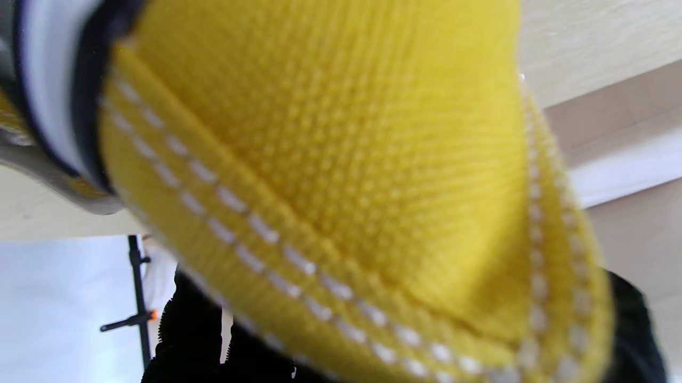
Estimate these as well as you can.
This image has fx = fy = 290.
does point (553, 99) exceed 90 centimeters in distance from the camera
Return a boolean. false
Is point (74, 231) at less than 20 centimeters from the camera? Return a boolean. false
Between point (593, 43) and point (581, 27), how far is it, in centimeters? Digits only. 5.1
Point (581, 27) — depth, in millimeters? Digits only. 229
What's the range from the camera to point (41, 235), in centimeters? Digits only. 40.2
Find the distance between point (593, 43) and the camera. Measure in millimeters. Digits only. 261
